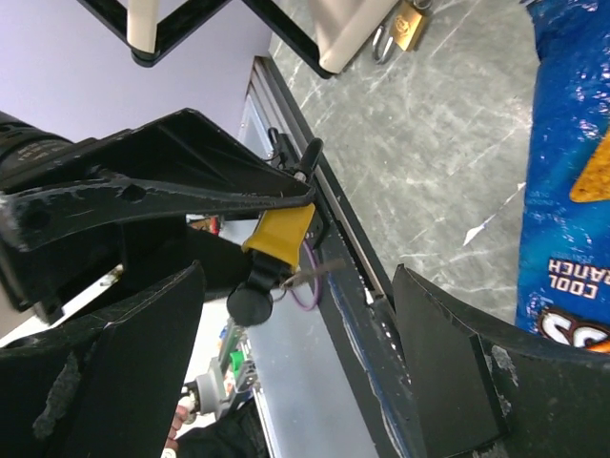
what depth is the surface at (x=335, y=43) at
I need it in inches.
Close to 16.0 inches.
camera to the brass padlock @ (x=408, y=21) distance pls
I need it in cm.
Around 33.0 centimetres.
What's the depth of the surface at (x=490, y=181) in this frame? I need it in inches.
Estimated at 11.0 inches.
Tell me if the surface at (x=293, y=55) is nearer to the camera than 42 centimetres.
Nope.
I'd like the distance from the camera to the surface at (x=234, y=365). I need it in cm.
Roughly 93.5 centimetres.
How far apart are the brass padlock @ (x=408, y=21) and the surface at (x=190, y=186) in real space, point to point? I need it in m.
0.275 metres or so.
